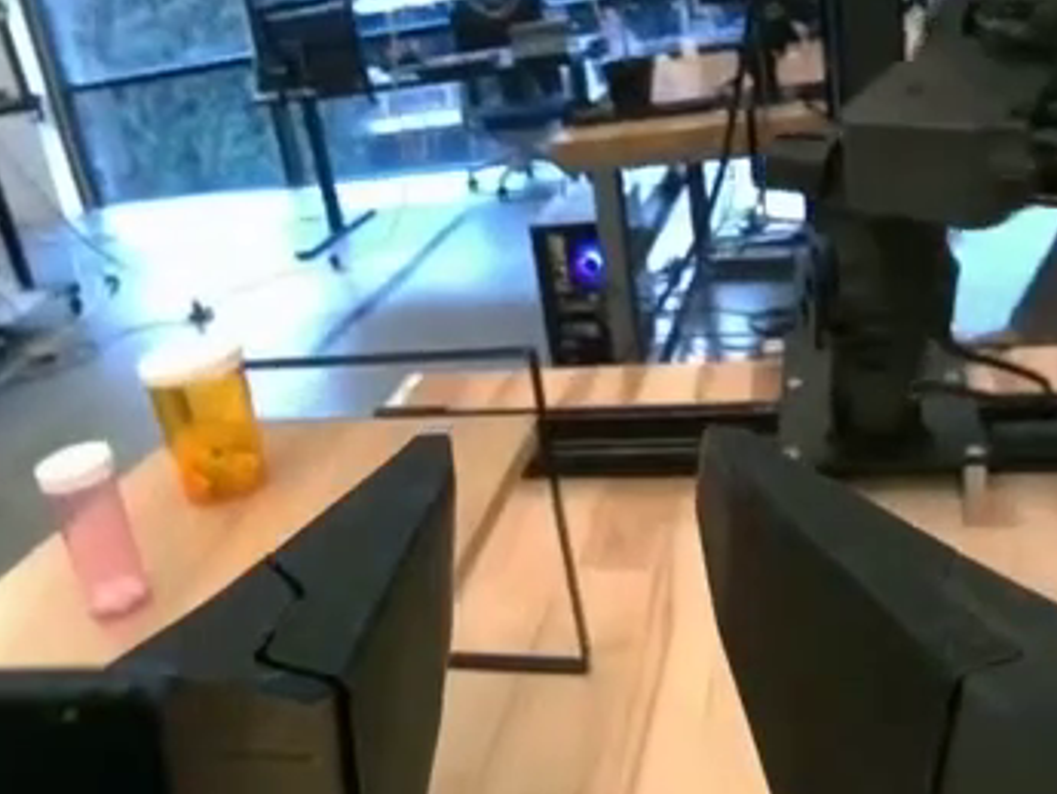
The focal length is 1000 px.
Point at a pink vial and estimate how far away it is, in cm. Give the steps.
Position in the image: (75, 476)
Opposite edges: (70, 449), (115, 615)
Apparent size = √((115 - 70)² + (615 - 449)²) = 172 px
Real size ≈ 6.5 cm
Distance from the camera = focal length × real size / apparent size = 1000 × 6.5 / 172 = 37.8 cm
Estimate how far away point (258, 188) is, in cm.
501.6
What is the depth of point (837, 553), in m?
0.074
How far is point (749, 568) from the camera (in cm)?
8.9
